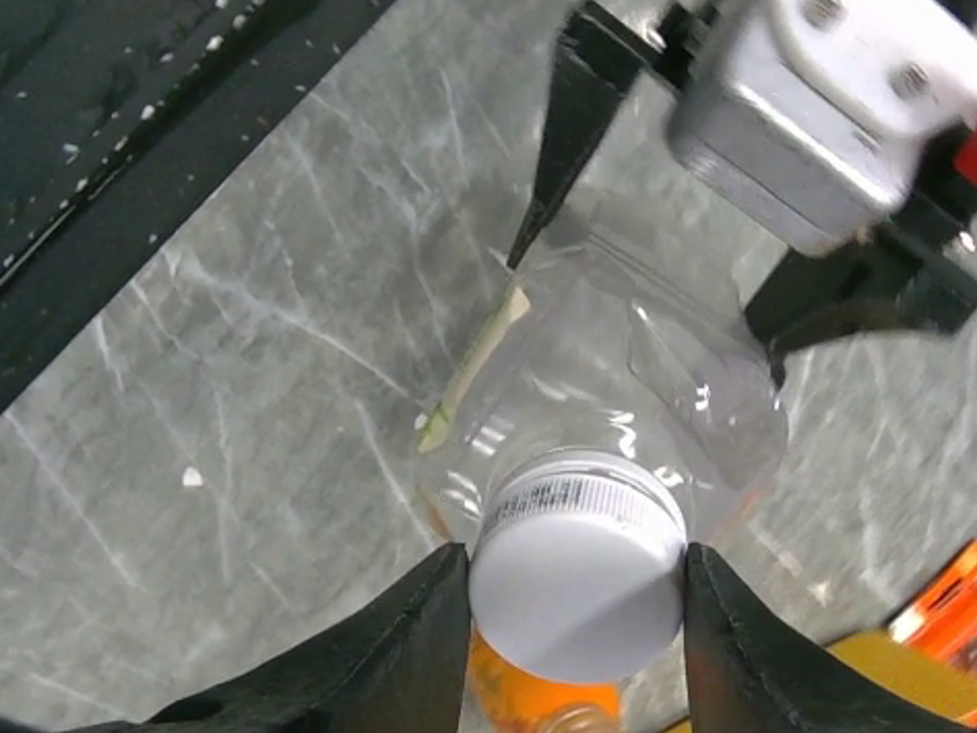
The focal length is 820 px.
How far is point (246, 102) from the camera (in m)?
0.339
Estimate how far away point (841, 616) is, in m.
0.561
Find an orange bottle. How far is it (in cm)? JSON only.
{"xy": [562, 727], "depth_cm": 36.9}
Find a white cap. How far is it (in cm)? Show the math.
Pixel: (577, 566)
Opposite edges: (573, 682), (581, 451)
Size in pixels = √((581 − 573)² + (682 − 451)²) = 231 px
Real size ≈ 4.4 cm
Depth = focal length × real size / size in pixels = 820 × 4.4 / 231 = 15.6 cm
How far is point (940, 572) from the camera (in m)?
0.583
